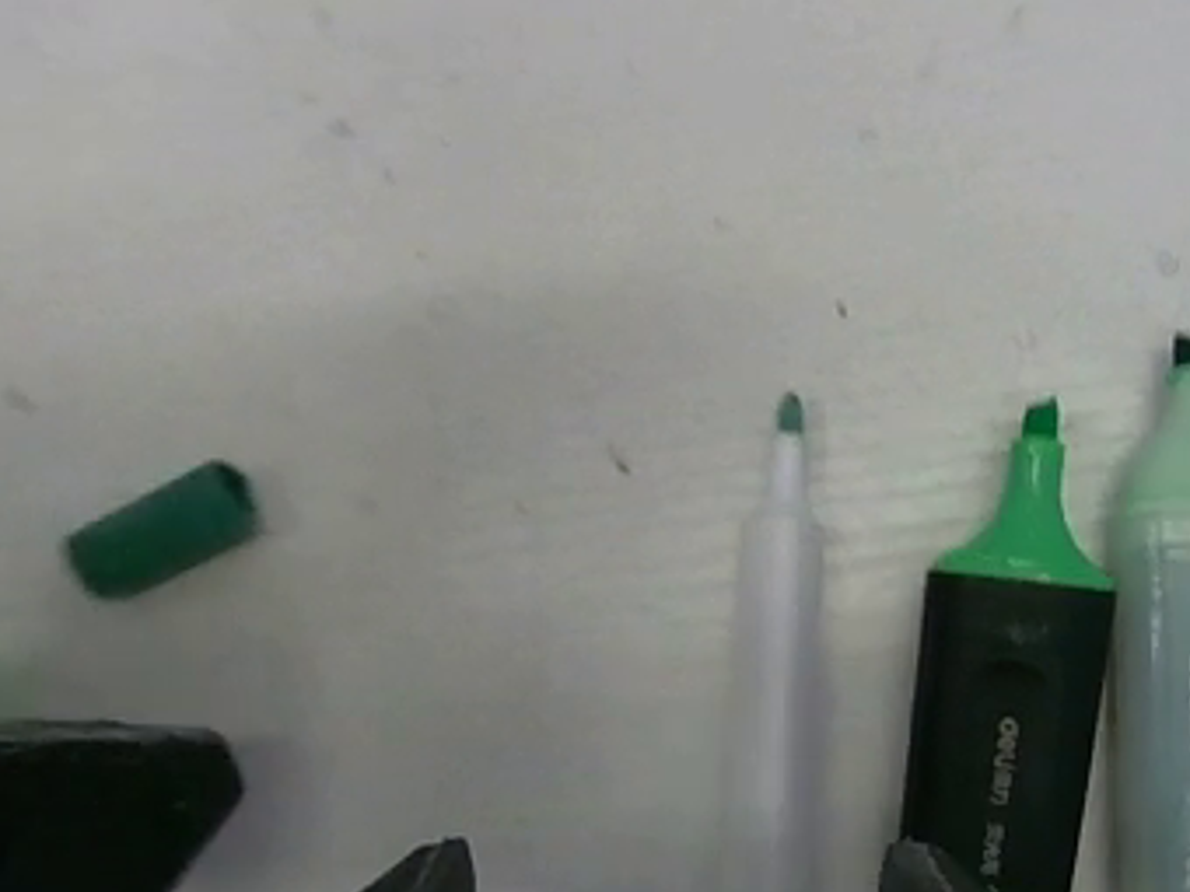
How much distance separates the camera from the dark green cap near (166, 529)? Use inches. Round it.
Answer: about 9 in
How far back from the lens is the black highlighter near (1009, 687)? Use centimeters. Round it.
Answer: about 20 cm
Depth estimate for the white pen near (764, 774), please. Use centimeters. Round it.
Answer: about 22 cm
